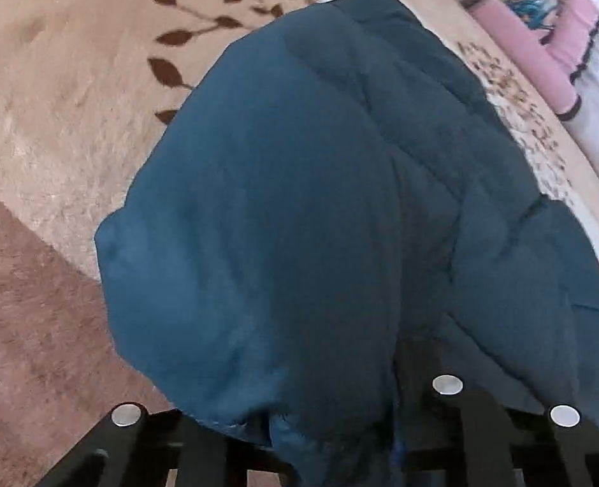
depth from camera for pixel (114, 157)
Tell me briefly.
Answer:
The depth of pixel (114, 157) is 0.175 metres.
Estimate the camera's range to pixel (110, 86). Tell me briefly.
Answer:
Pixel (110, 86) appears at a camera distance of 0.186 metres.
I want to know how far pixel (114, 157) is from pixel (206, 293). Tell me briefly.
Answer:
Going straight from pixel (114, 157) to pixel (206, 293) covers 0.139 metres.
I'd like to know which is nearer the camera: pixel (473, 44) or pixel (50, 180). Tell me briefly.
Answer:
Between pixel (50, 180) and pixel (473, 44), the nearer to the camera turns out to be pixel (50, 180).
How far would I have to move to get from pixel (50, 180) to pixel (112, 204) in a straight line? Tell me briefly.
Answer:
The distance of pixel (50, 180) from pixel (112, 204) is about 0.034 metres.
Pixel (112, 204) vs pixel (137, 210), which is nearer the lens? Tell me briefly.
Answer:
Between pixel (112, 204) and pixel (137, 210), the lens is nearest to pixel (137, 210).
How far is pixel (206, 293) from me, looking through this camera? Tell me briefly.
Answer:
Relative to the camera, pixel (206, 293) sits at a depth of 0.071 metres.
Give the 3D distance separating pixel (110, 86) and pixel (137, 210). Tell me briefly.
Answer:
Measured point to point, pixel (110, 86) and pixel (137, 210) are 0.152 metres apart.
